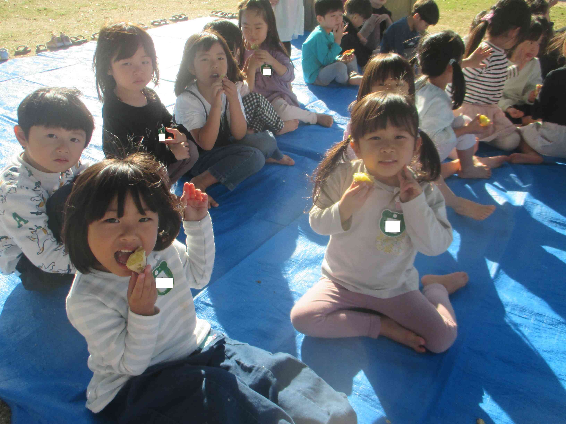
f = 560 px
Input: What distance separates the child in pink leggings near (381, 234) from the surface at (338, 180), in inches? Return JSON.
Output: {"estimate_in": 6.8}
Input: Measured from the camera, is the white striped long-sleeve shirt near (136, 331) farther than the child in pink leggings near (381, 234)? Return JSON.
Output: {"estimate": false}
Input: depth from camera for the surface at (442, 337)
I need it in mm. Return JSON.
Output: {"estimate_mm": 1328}
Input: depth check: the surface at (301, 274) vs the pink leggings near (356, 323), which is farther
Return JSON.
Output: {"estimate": "surface at (301, 274)"}
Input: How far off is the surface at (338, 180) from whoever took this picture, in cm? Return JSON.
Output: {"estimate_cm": 137.8}
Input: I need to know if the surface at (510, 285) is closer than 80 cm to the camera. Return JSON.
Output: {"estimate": false}
